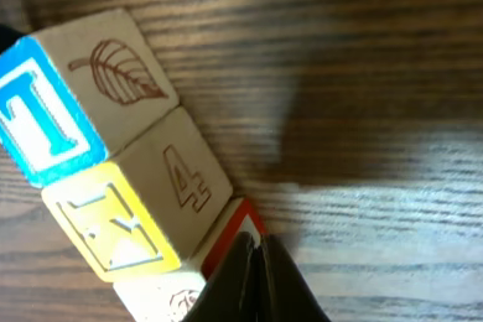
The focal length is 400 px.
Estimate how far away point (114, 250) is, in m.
0.097
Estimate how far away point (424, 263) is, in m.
0.105
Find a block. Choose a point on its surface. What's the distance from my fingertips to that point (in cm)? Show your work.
Where the fingertips would meet: at (254, 255), depth: about 9.5 cm
Block: at (73, 92), depth: about 8.3 cm
Ahead = object depth - fingertip depth = 8.3 - 9.5 = -1.2 cm
Right of the fingertips: about -3.7 cm
Down from the fingertips: about -3.8 cm
Straight-line distance = sqrt(ahead^2 + right^2 + down^2) = sqrt((-1.2)^2 + (-3.7)^2 + (-3.8)^2) = 5.4 cm
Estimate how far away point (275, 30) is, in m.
0.094
